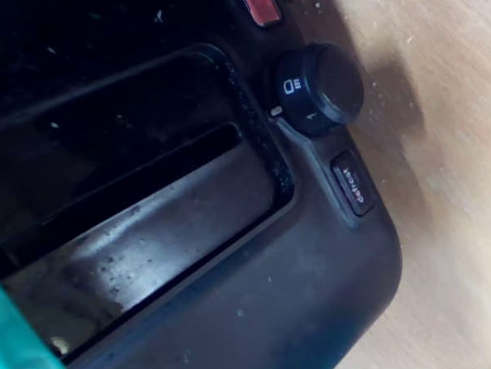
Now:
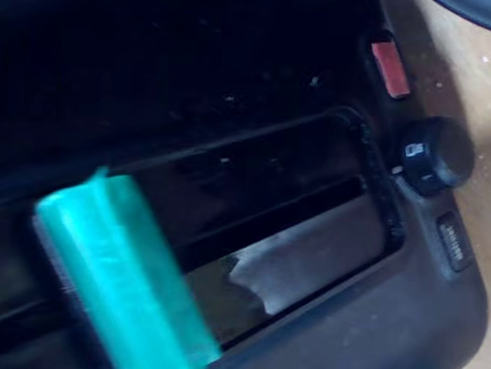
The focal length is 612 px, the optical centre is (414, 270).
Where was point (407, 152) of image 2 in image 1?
[286, 89]
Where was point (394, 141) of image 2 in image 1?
[268, 77]
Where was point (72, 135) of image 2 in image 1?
out of view
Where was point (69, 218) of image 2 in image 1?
out of view
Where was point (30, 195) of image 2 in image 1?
out of view
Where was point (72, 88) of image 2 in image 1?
out of view
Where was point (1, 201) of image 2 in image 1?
out of view
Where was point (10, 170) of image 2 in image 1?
out of view
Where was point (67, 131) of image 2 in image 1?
out of view
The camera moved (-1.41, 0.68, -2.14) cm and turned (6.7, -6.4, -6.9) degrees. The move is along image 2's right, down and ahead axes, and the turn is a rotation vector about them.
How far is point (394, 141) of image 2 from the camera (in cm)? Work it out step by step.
In image 1: (268, 77)
Lens distortion: small
With the camera's turn undone = (268, 77) rotated by (-6.7, 6.4, 6.9) degrees = (361, 145)
Disparity in x = 361 - 394 = -33 px
Pixels from centre = 361 - 414 = -53 px
Depth = (focal length * move right - pixels from centre * move ahead) / disparity = (612 * (-1.41) - (-53) * (-2.14)) / (-33) = (-862.92 - 113.42) / (-33) = -976.34 / (-33) = 29.6 cm
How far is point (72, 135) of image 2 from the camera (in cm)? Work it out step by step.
In image 1: out of view, so can't triangulate
Depth ~ 18.6 cm
